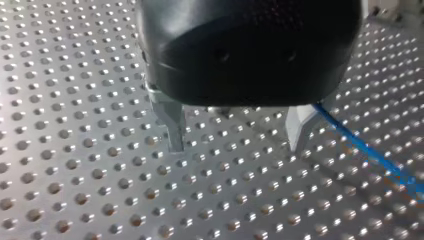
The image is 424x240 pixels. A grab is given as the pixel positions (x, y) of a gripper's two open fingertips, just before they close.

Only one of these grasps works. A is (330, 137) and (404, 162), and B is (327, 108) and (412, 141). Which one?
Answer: A

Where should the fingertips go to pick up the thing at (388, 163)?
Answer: [[323, 139], [416, 170]]

